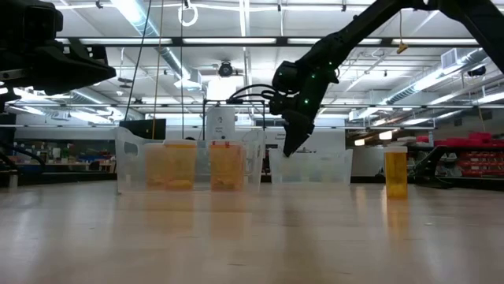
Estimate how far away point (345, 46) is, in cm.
56.3
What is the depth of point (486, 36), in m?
0.42
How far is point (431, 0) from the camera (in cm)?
52.3
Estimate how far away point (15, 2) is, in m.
0.31
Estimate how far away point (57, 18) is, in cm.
35.1
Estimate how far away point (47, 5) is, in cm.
33.9
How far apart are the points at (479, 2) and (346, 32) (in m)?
0.22
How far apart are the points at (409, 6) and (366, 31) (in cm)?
9.3
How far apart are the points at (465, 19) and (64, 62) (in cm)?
64.0
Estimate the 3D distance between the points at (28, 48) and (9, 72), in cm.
5.1
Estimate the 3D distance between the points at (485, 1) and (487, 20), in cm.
3.4
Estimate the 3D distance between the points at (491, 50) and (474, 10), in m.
0.07
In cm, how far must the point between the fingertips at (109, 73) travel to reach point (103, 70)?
1.0
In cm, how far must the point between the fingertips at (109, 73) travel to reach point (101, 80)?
1.2
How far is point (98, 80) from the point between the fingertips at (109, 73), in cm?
1.5
